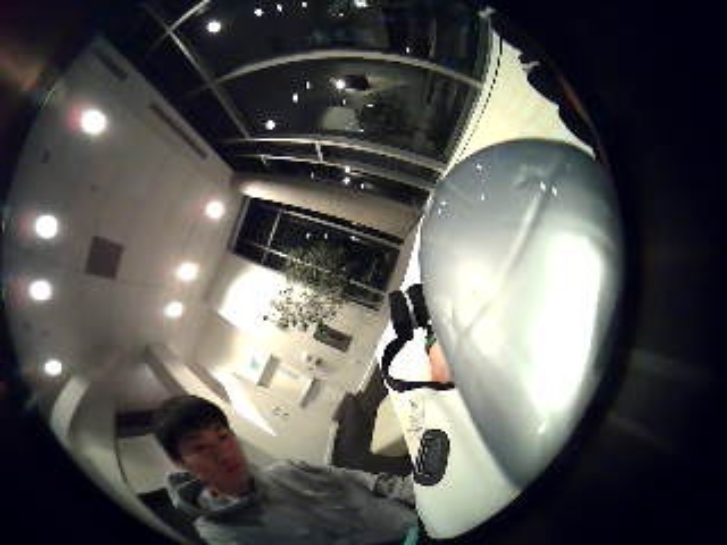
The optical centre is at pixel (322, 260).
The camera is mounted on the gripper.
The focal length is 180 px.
> What's the straight distance from the spot at column 323, row 332 over to the spot at column 287, row 244?
2.22 meters
> Quick one: the spot at column 323, row 332 or the spot at column 287, row 244, which is farther out from the camera?
the spot at column 287, row 244
> How far would I have to move to get from the spot at column 312, row 412 to the spot at column 341, row 210 in a straight line?
4.06 meters
> Work out how far the spot at column 312, row 412 is from the camera's viewpoint.
2.91 meters
> Which sits closer to the camera, the spot at column 369, row 309 or the spot at column 328, row 294, in this frame?
the spot at column 328, row 294
> What's the range from the camera to the spot at column 296, row 180?
3.00 meters
> Please estimate how far the spot at column 328, row 294 lies from the spot at column 296, row 180.
2.08 meters
> Estimate how far from the lens the spot at column 341, row 210 is.
2.89 meters
